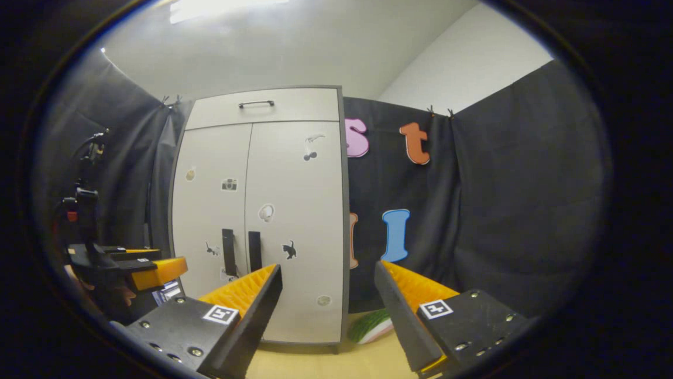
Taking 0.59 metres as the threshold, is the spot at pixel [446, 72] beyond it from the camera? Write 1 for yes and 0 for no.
1
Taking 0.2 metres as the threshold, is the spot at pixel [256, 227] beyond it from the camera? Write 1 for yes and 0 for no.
1
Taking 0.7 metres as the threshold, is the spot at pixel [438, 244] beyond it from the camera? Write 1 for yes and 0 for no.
1
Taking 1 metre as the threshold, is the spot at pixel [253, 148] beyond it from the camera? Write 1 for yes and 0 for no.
0
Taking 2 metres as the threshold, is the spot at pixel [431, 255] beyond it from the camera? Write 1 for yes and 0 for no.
0
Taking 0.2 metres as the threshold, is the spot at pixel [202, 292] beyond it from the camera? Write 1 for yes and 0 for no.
1
